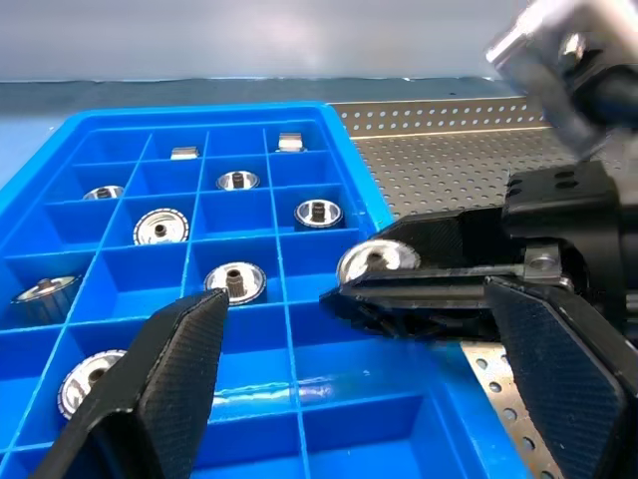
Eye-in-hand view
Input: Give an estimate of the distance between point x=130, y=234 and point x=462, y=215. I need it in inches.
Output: I'd say 8.2 inches.
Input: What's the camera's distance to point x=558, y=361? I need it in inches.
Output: It's roughly 2.8 inches from the lens.
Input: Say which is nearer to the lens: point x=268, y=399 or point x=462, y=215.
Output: Point x=462, y=215 is the nearer one.
